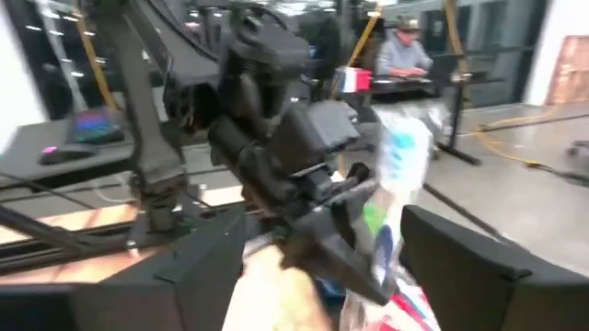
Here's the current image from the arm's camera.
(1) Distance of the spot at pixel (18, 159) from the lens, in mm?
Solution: 769
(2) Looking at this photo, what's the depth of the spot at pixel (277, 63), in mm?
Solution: 215
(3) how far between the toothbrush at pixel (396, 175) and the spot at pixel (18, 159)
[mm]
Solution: 989
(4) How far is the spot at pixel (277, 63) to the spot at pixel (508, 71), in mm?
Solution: 5210
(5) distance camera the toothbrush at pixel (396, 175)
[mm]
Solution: 182
